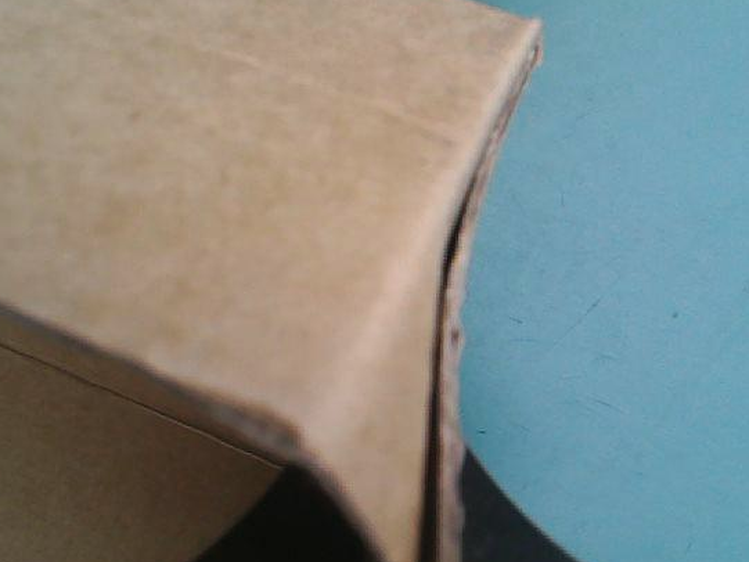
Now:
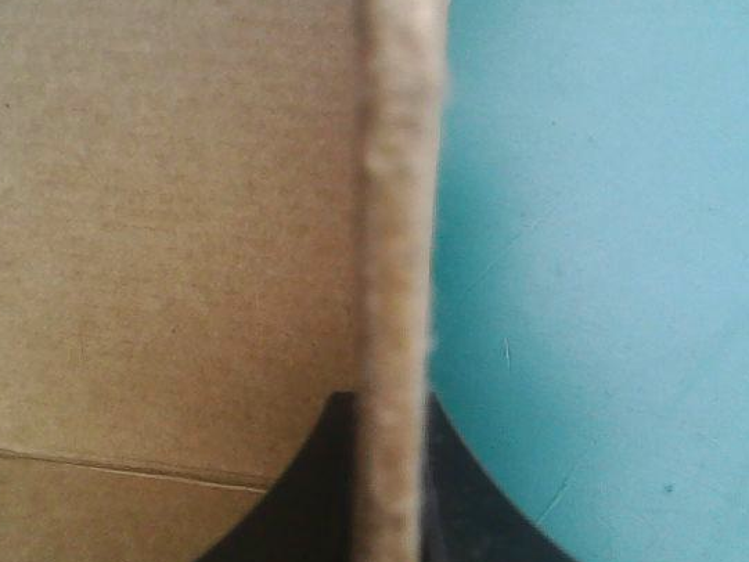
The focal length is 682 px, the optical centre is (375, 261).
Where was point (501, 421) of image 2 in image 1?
[551, 253]
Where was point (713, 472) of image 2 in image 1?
[709, 306]
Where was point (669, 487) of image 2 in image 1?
[674, 314]
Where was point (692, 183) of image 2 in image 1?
[721, 92]
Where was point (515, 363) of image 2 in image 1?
[567, 210]
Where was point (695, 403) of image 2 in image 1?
[702, 254]
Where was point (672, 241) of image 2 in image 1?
[700, 133]
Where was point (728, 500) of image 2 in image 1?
[718, 327]
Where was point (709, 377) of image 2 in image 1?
[715, 236]
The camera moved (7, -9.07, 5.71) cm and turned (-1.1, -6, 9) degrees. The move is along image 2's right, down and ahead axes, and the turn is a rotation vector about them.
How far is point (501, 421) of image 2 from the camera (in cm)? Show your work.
Same point in image 1: (551, 253)
Lens distortion: small
Without the rotation = (551, 253) rotated by (1.1, 6, -9) degrees = (625, 205)
Parallax in y = 205 − 421 = -216 px
Pixels from centre = 205 − 261 = -56 px
Depth = (focal length × move down − pixels from centre × move ahead) ÷ parallax = (682 × (-9.07) − (-56) × 5.71) ÷ (-216) = (-6185.74 − (-319.76)) ÷ (-216) = -5865.98 ÷ (-216) = 27.2 cm
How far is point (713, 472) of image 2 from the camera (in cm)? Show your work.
Same point in image 1: (709, 306)
Lens distortion: small
Without the rotation = (709, 306) rotated by (1.1, 6, -9) degrees = (804, 233)
Parallax in y = 233 − 472 = -239 px
Pixels from centre = 233 − 261 = -28 px
Depth = (focal length × move down − pixels from centre × move ahead) ÷ parallax = (682 × (-9.07) − (-28) × 5.71) ÷ (-239) = (-6185.74 − (-159.88)) ÷ (-239) = -6025.86 ÷ (-239) = 25.2 cm
